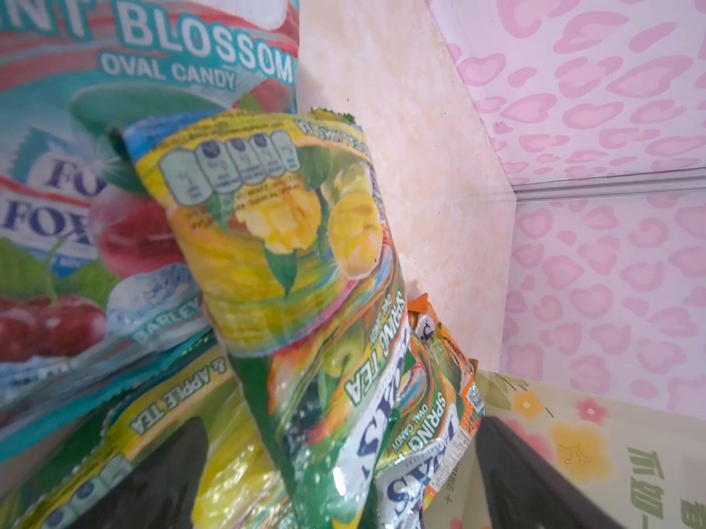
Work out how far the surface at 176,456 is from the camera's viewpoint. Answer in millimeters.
76 millimeters
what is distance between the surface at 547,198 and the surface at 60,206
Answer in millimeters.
853 millimeters
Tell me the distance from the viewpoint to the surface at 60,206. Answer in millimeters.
73 millimeters
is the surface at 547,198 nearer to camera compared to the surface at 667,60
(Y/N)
N
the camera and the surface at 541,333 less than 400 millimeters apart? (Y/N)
N
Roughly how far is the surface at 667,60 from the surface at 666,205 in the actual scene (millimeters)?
360 millimeters
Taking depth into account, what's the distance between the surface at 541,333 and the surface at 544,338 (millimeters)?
12 millimeters
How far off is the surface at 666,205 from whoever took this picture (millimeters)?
613 millimeters
